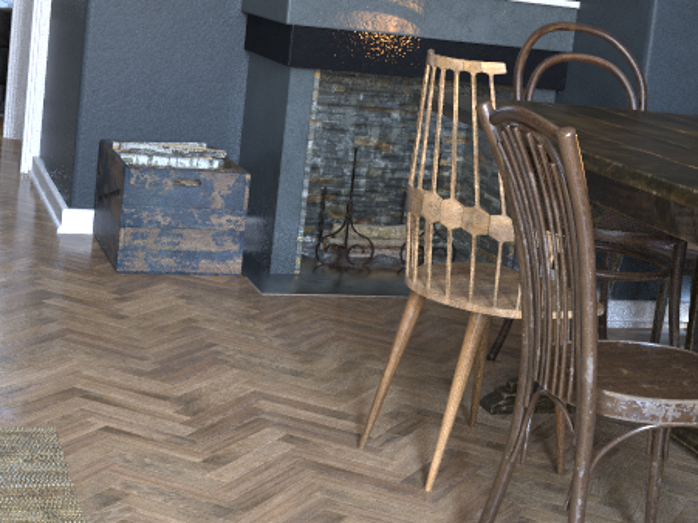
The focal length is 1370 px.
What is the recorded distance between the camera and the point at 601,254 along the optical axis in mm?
4282

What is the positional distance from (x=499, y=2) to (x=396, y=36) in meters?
0.36

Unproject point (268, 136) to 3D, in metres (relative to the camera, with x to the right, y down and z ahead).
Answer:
(-0.26, -0.41, 4.51)

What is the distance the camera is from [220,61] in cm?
478

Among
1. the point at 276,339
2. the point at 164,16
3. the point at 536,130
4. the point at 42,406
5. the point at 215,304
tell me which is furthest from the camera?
the point at 164,16

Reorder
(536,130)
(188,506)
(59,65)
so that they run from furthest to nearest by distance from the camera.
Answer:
1. (59,65)
2. (188,506)
3. (536,130)

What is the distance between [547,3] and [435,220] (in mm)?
1923

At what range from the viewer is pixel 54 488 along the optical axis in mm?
2590

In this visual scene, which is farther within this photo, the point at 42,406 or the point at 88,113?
the point at 88,113

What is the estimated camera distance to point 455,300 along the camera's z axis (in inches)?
107

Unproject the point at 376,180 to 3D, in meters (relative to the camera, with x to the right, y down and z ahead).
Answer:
(0.10, -0.30, 5.01)

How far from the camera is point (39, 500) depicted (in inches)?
99.6

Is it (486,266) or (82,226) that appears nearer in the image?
(486,266)

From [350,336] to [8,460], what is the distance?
1283 mm

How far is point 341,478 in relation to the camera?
9.07ft

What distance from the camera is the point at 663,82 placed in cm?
408

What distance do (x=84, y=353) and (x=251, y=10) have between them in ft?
5.34

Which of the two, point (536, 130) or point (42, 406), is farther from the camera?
point (42, 406)

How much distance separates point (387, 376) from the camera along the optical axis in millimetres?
2915

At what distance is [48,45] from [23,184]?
0.58 m

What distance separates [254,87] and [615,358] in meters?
2.63

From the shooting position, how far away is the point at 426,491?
274 cm

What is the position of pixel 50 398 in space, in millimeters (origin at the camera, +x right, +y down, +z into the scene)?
(-640, 292, 3079)
